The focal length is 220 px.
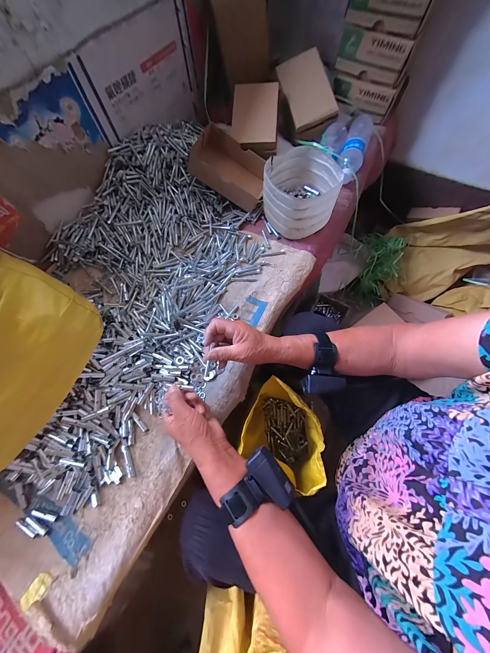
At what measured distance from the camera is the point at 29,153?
1.418 ft

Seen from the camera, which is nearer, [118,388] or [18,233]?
[118,388]

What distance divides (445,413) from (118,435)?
498 millimetres

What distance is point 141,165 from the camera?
556 millimetres

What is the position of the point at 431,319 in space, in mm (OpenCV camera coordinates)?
(676, -24, 805)

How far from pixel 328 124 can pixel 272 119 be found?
0.626 ft

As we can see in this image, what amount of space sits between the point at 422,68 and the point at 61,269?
3.661 ft

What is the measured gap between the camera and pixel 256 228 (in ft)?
1.919

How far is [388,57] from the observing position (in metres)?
0.582

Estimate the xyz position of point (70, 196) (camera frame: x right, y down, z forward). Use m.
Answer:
(-0.409, -0.303, 0.519)

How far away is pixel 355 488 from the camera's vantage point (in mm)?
350

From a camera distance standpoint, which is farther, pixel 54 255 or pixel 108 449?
pixel 54 255

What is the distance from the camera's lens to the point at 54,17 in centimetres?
38.9

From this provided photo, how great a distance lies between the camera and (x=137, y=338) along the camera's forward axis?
1.522 ft

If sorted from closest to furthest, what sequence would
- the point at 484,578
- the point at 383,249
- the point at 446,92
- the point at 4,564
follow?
the point at 484,578, the point at 4,564, the point at 446,92, the point at 383,249

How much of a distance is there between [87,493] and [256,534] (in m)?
0.290

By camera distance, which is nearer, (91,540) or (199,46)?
(91,540)

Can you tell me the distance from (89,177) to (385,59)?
83.2 cm

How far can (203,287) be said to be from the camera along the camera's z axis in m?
0.503

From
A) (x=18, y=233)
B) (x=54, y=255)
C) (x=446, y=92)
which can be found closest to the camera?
(x=18, y=233)

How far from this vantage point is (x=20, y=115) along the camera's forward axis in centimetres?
39.8

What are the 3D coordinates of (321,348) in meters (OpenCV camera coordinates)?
(0.125, 0.036, 0.362)

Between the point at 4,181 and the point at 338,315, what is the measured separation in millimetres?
966
